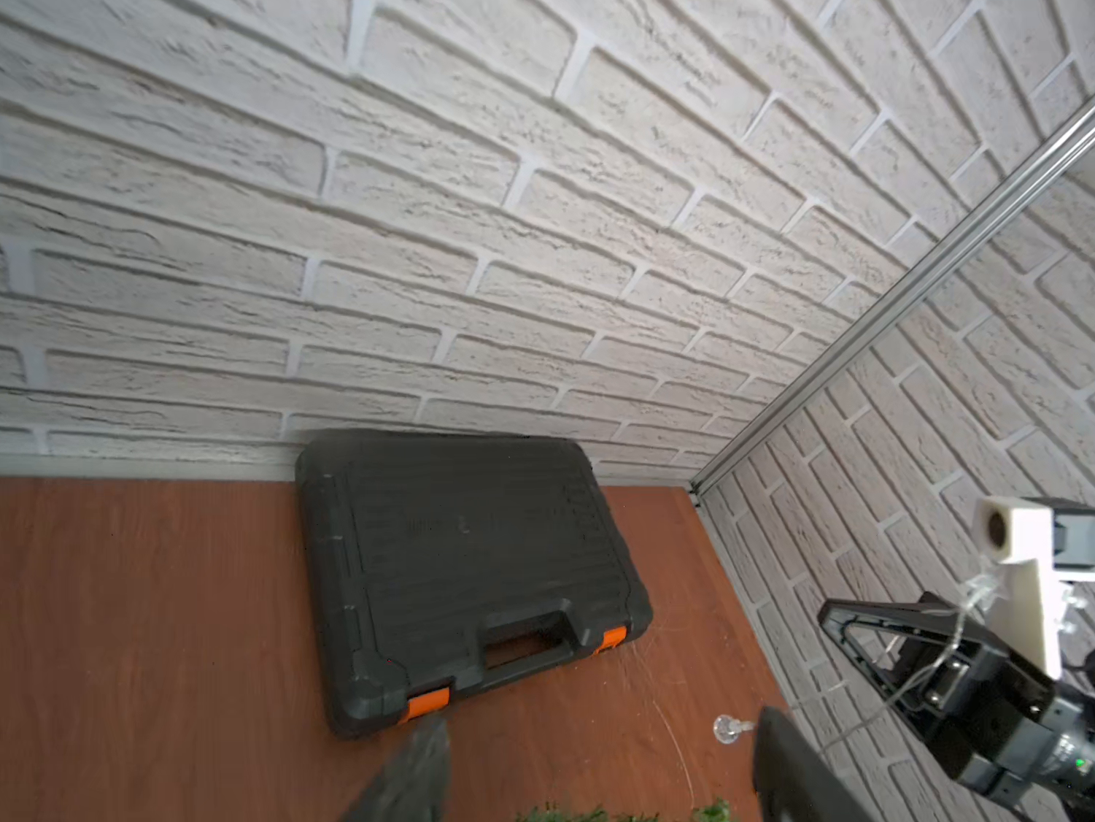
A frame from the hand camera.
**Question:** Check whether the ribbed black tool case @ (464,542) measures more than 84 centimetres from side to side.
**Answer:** No

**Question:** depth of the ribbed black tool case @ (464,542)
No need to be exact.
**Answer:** 0.53 metres

